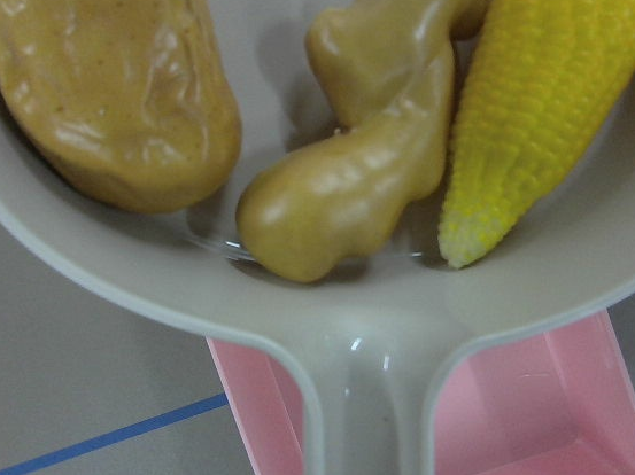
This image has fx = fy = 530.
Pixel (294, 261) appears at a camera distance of 151 millimeters.
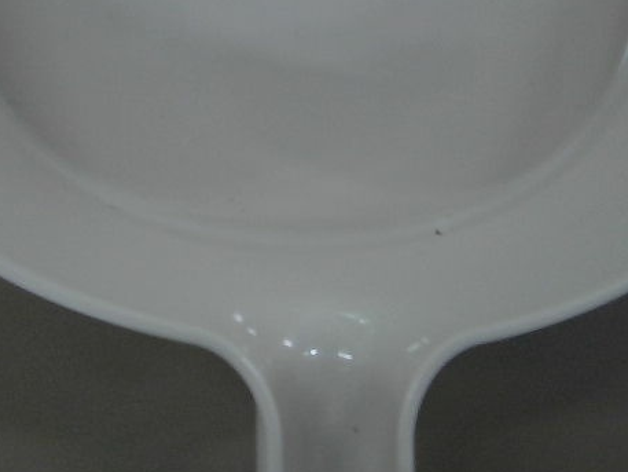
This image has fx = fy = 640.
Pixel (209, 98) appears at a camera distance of 176 millimeters.
